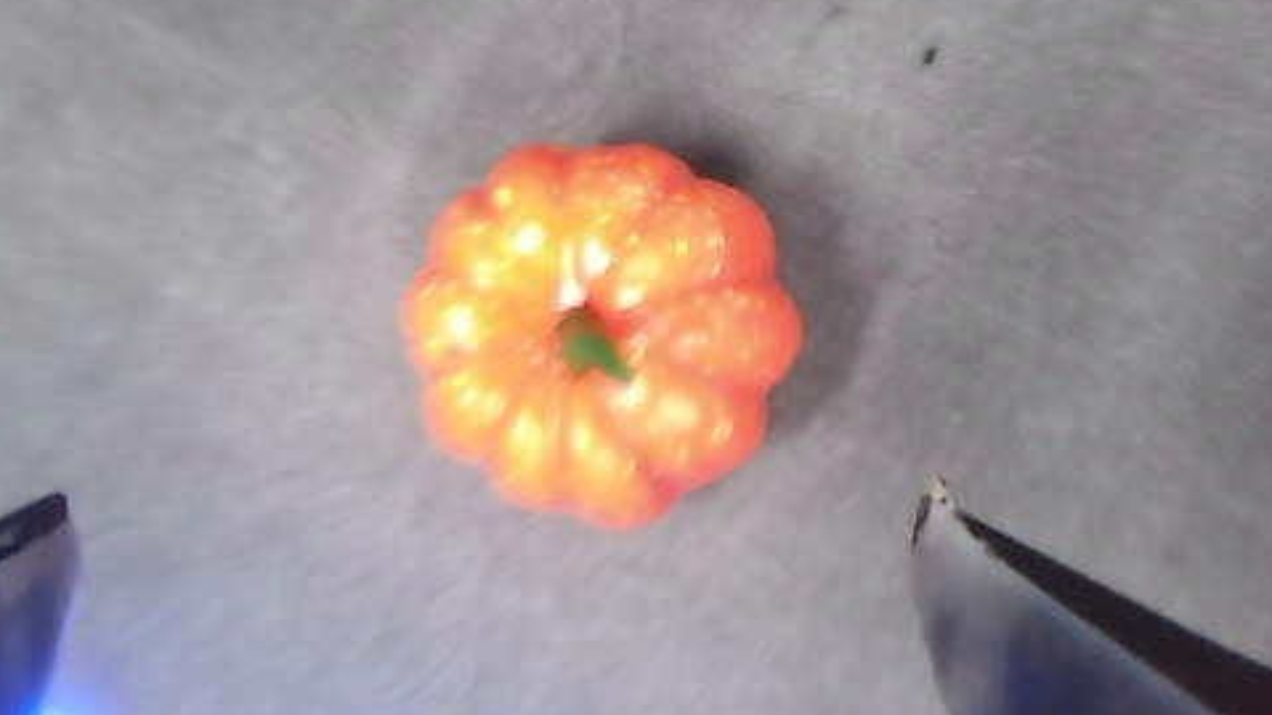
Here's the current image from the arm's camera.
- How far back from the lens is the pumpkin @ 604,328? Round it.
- The camera is 10 in from the pumpkin @ 604,328.
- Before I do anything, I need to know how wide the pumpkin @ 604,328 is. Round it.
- I'd estimate 3 in.
